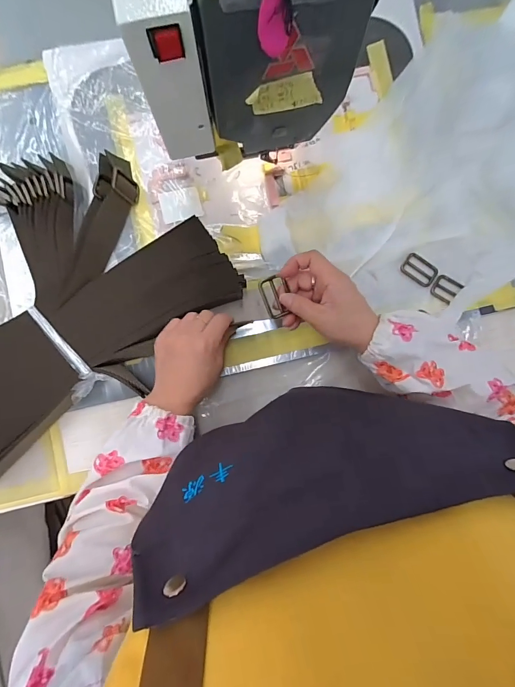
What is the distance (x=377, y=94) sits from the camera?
442mm

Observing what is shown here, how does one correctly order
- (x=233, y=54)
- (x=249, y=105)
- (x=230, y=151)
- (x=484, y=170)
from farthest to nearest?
1. (x=484, y=170)
2. (x=230, y=151)
3. (x=249, y=105)
4. (x=233, y=54)

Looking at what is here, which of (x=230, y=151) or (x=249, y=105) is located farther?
(x=230, y=151)

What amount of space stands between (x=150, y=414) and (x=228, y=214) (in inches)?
10.35

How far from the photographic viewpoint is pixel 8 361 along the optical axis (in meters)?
0.384

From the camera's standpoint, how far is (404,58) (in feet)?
1.458

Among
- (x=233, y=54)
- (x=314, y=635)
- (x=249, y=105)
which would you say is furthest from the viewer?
(x=249, y=105)

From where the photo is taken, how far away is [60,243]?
393 millimetres

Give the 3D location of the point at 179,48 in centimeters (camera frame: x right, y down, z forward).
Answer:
(-4.9, -18.3, 21.1)

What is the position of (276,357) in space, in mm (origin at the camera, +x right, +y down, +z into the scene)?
(23, 18, 427)

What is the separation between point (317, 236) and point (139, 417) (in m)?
0.289

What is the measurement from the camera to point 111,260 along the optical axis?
42.0 centimetres

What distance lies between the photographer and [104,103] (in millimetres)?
428

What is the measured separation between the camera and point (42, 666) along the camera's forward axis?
0.746 feet

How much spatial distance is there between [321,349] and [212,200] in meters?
0.234

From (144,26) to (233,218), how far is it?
238 millimetres

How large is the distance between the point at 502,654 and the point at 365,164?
465mm

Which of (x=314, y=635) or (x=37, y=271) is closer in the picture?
(x=314, y=635)

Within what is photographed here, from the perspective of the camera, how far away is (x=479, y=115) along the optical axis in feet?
1.324

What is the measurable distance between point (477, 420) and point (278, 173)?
35.7 centimetres

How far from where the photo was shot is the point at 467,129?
0.408m

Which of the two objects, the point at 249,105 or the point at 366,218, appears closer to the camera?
the point at 249,105

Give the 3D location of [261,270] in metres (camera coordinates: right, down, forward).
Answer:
(0.005, -0.091, 0.425)
